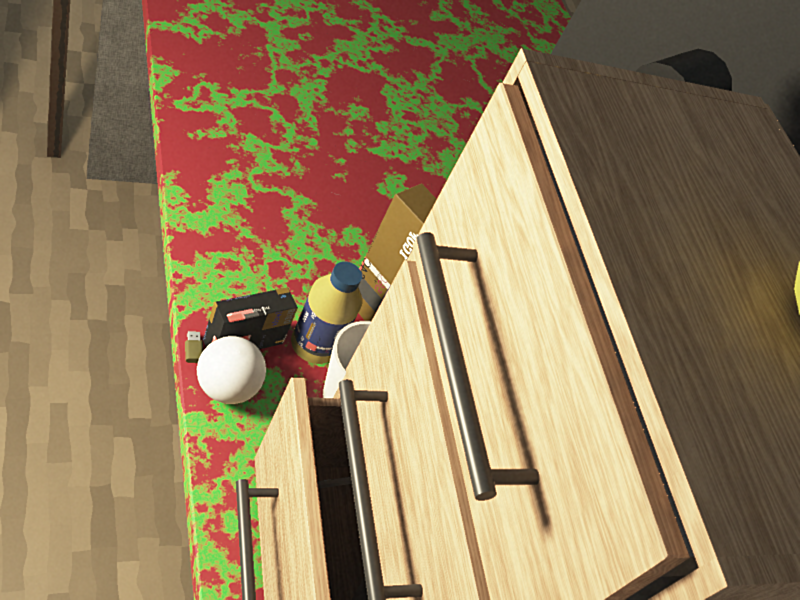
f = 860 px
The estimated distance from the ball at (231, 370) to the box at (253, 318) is 2.5 inches.
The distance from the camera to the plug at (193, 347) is 34.7 inches.
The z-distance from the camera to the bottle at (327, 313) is 34.1 inches.
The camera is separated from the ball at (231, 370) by 32.3 inches.
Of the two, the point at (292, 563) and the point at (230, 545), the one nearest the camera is the point at (292, 563).
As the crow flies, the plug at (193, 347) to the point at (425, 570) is 16.8 inches.
